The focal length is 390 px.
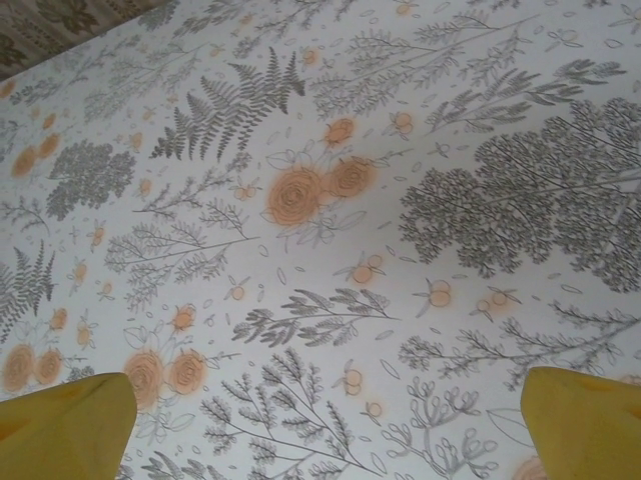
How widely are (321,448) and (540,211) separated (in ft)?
0.58

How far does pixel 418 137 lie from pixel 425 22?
0.10m

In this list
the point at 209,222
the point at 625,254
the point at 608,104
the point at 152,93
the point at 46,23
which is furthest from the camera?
the point at 46,23

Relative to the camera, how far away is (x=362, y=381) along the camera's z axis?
0.22 m

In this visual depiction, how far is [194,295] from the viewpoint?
0.28 meters

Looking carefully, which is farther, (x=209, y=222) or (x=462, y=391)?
(x=209, y=222)

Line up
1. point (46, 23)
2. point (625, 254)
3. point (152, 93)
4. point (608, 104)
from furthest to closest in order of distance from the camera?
point (46, 23) → point (152, 93) → point (608, 104) → point (625, 254)

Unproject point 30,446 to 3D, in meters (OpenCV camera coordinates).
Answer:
(-0.048, 0.034, 0.063)

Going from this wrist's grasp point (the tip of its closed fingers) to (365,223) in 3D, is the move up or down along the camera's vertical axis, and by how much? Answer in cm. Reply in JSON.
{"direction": "up", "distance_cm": 4.6}

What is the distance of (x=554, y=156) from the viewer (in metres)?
0.21

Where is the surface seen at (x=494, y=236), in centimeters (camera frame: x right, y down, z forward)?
(9.4, -0.2, 21.4)

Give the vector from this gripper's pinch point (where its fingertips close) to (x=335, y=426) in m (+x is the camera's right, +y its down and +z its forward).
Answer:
(0.005, 0.068, 0.123)

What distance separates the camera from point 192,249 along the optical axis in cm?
29.8

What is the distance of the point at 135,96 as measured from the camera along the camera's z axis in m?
0.39

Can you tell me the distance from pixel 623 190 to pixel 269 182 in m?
0.21

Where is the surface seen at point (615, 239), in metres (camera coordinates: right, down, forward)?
(0.144, 0.000, 0.191)

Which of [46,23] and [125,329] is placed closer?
[125,329]

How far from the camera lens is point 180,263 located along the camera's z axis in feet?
0.98

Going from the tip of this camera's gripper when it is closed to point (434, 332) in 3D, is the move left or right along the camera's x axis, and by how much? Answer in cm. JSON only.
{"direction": "right", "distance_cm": 5.9}

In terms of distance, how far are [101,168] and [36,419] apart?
1.200 ft

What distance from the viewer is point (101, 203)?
0.36m

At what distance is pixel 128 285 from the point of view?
31.4 centimetres

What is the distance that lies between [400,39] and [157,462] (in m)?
0.34

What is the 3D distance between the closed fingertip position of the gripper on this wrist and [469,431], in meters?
0.13

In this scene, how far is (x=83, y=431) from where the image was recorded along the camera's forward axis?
0.249 feet

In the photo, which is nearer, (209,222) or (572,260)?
(572,260)

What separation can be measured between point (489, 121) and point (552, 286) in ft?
0.34
